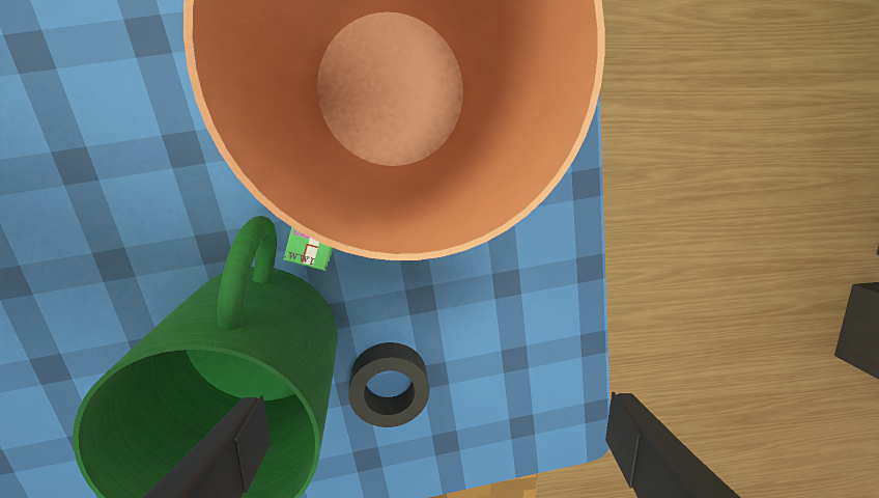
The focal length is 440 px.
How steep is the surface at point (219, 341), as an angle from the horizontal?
89 degrees

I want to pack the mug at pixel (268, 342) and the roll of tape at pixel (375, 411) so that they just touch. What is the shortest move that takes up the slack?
1.3 centimeters

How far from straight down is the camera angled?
18 degrees

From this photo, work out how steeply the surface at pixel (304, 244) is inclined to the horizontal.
0 degrees

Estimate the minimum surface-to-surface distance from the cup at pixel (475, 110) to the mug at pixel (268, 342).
3.9 centimeters

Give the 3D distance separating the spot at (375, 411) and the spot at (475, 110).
19.1 centimeters

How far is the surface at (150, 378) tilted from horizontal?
89 degrees

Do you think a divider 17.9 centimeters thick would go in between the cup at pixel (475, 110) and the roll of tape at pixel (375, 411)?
No

